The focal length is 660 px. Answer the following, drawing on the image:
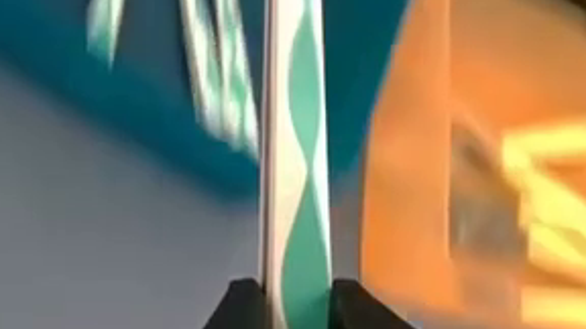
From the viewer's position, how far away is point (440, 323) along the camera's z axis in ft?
1.25

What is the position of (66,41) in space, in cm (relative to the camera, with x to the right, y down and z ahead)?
(-8.2, -4.4, 23.6)

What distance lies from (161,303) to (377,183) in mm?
142

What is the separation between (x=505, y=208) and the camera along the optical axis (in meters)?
0.43

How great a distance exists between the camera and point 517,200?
0.44 m

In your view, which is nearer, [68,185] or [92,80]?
[92,80]

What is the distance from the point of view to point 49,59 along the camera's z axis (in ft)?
0.83

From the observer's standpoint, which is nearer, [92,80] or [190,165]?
[92,80]

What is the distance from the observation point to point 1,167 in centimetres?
26.1

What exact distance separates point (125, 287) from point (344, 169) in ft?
0.35

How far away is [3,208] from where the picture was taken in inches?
10.13

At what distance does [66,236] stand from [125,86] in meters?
0.07

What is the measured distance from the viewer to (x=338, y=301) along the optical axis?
0.10 m

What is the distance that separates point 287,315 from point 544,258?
0.38 metres

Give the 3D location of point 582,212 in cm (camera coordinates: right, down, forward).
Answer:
(19.4, 3.3, 46.7)

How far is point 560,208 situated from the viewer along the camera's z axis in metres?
0.46

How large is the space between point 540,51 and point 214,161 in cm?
25.8

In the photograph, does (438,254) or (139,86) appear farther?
(438,254)

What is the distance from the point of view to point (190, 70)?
32.5cm

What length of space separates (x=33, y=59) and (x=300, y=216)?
196mm

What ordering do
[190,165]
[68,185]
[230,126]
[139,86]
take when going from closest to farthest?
[139,86], [68,185], [190,165], [230,126]

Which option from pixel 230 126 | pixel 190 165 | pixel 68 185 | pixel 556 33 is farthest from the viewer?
pixel 556 33

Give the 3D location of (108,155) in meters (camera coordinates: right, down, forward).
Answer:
(-0.083, -0.004, 0.291)
